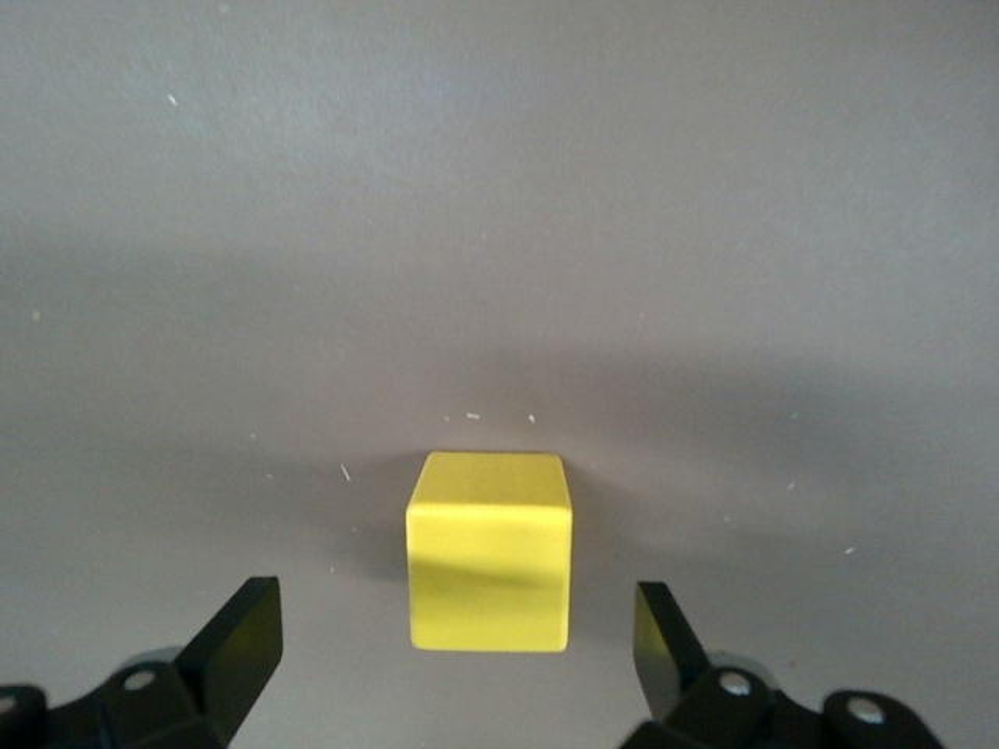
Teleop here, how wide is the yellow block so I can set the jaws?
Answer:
About 0.050 m
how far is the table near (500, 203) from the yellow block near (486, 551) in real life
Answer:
About 0.114 m
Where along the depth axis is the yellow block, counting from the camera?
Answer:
About 0.179 m
